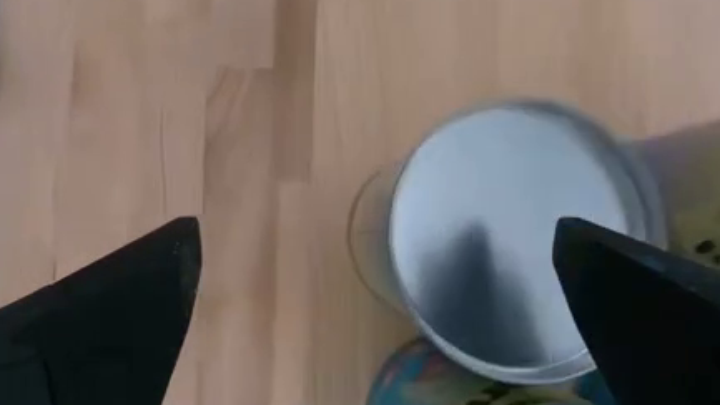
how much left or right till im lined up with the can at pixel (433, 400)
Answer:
right by 1.7 cm
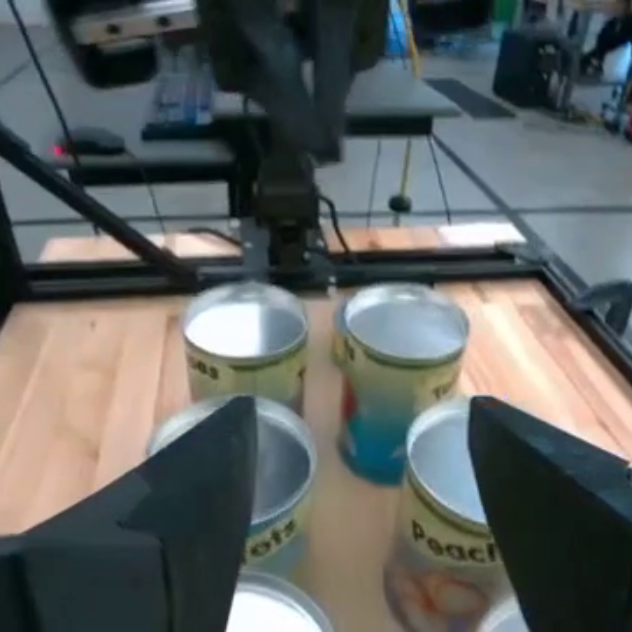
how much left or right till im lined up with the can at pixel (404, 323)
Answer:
right by 3.6 cm
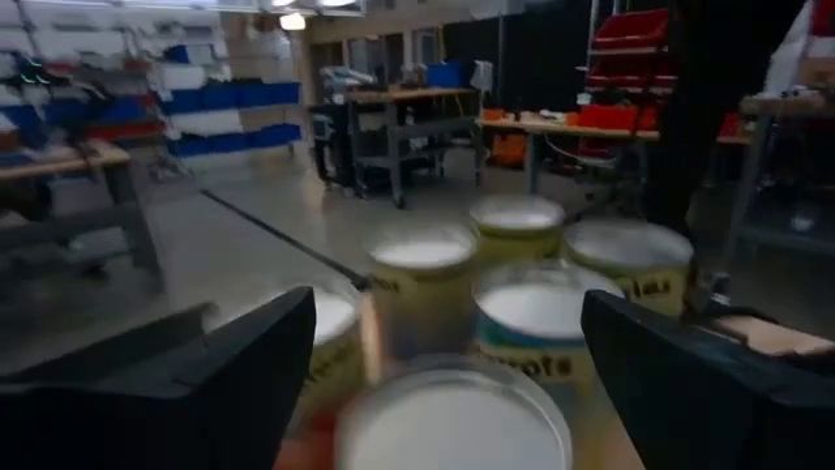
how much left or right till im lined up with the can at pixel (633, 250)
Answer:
right by 10.9 cm
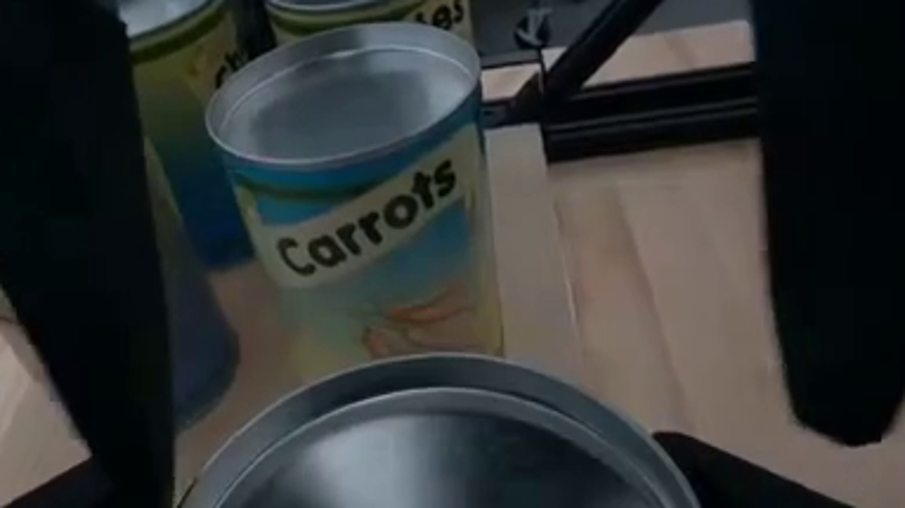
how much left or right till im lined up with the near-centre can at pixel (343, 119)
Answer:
left by 1.4 cm
